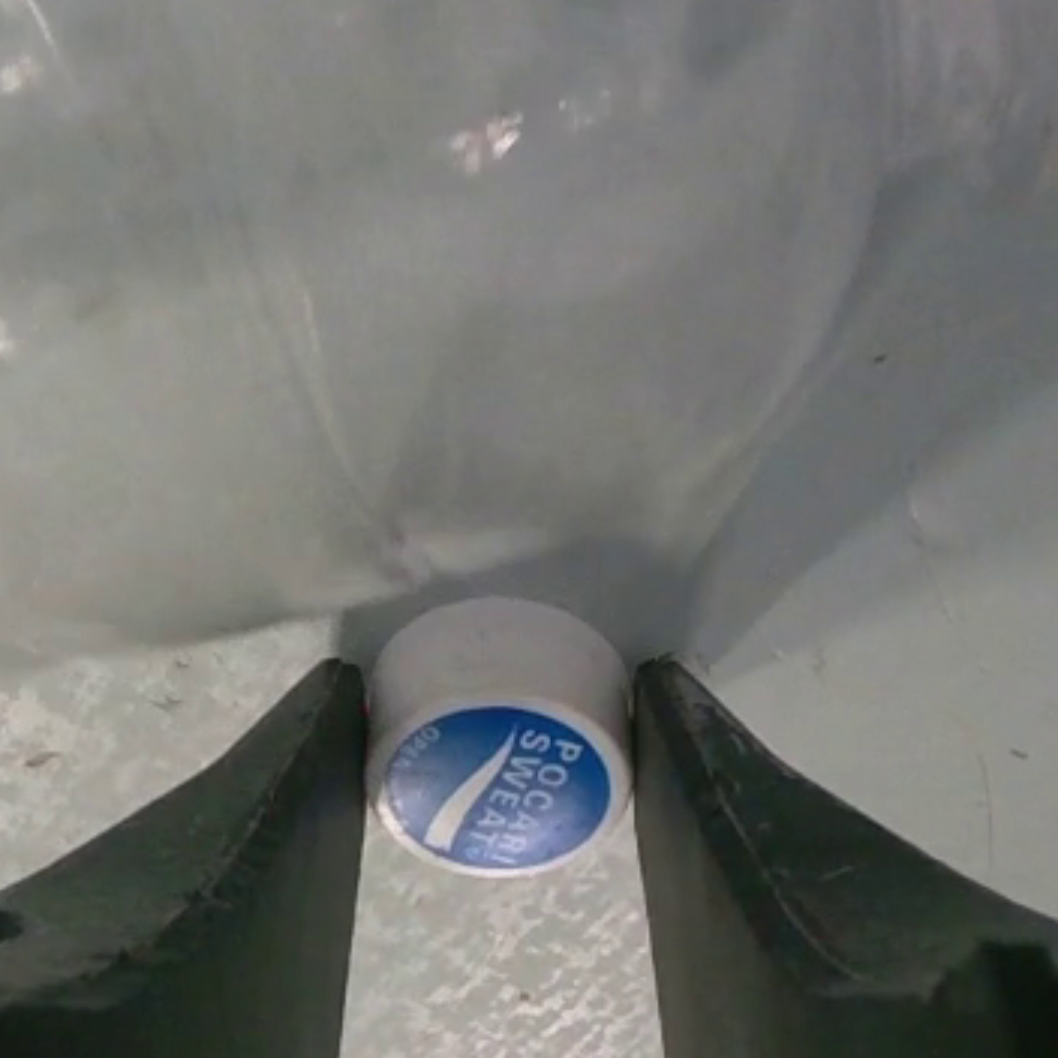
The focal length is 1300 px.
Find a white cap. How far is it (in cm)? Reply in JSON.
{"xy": [503, 683], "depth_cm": 13.3}
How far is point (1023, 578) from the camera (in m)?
0.142
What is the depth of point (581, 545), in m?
0.140
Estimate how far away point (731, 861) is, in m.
0.088
